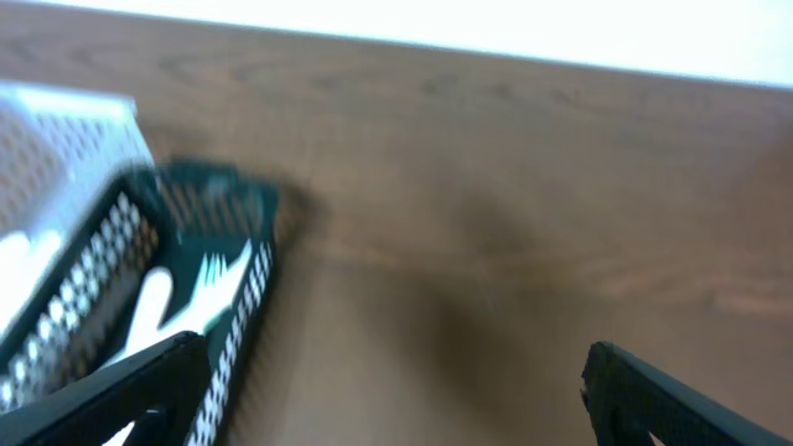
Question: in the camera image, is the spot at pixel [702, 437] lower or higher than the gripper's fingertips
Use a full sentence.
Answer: The spot at pixel [702, 437] is lower in the camera image.

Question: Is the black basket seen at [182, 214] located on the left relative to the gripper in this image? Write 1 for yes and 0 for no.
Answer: 1

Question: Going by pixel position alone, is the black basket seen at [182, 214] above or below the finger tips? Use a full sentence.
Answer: In the image, the black basket seen at [182, 214] is above the finger tips.

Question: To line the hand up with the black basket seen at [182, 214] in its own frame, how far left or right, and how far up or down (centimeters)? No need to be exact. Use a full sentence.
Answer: In the gripper frame, pointing the fingers straight at the black basket seen at [182, 214] calls for a shift of 18cm left and 7cm down.

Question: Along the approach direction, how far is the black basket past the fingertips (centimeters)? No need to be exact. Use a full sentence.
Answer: The axial distance from the jaws to the black basket is 24cm.

